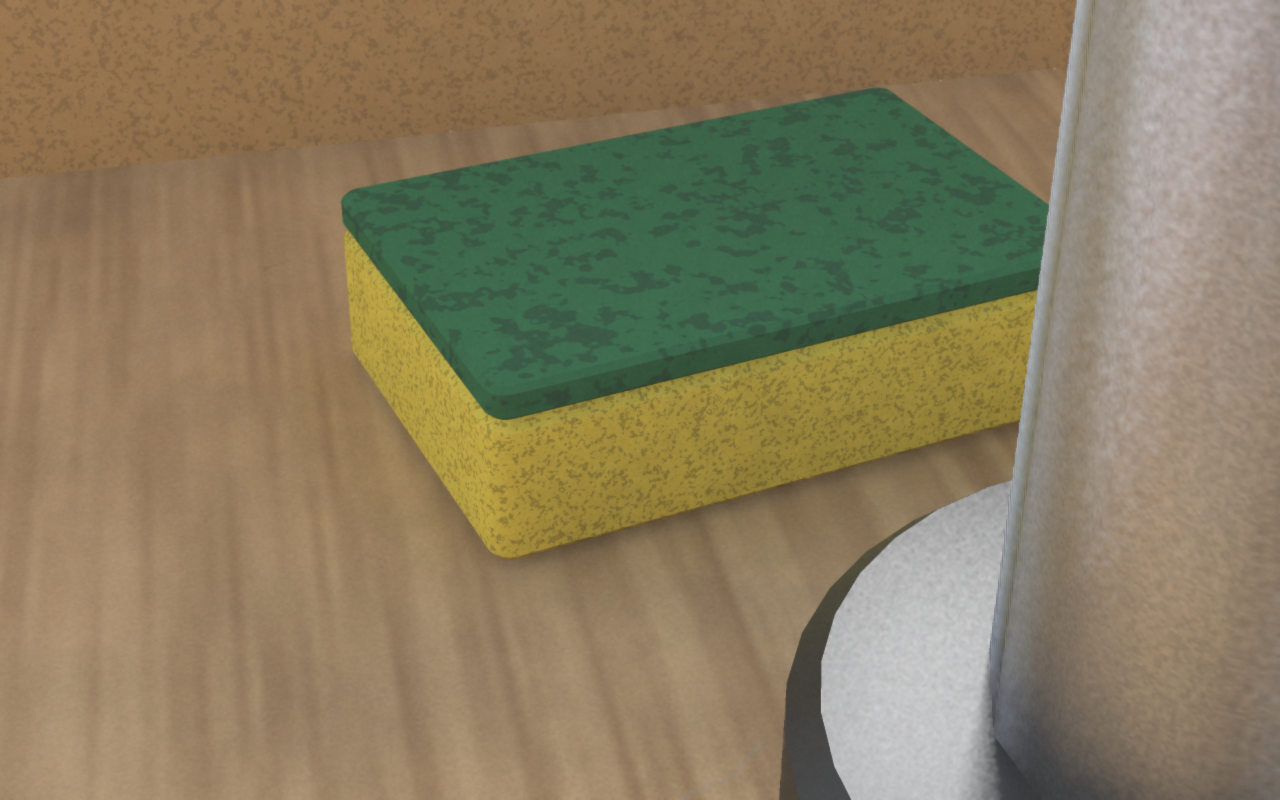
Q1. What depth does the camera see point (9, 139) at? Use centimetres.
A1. about 42.3 centimetres

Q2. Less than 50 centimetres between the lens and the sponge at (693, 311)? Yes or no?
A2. yes

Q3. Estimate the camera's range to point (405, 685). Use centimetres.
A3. about 29.3 centimetres

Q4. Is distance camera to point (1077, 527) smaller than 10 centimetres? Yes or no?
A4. no

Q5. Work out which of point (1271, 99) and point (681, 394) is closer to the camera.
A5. point (1271, 99)

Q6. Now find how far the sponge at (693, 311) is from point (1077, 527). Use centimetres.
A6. about 12.1 centimetres

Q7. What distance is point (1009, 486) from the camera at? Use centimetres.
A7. about 27.6 centimetres

